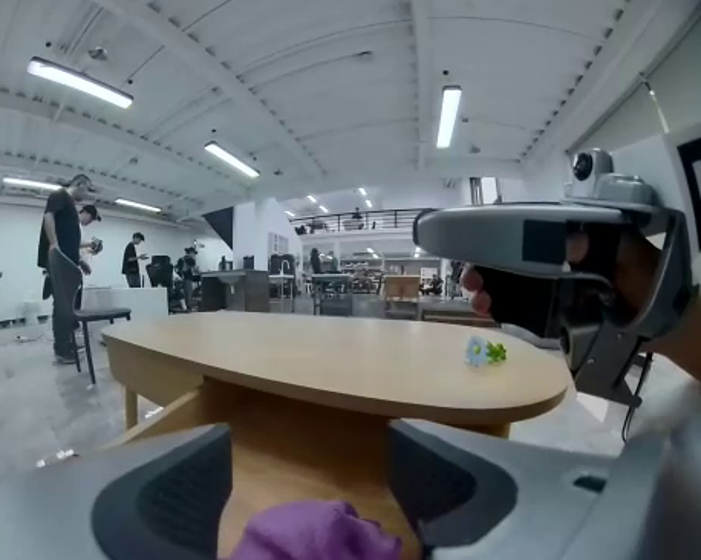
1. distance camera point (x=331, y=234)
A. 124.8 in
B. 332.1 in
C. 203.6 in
C
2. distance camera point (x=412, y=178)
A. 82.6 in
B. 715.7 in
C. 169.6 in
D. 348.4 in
C
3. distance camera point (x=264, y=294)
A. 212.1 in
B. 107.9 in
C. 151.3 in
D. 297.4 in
B
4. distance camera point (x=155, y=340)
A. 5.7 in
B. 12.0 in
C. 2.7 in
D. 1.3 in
B
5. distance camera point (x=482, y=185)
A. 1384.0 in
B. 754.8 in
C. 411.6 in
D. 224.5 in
D
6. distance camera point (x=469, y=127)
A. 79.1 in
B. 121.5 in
B
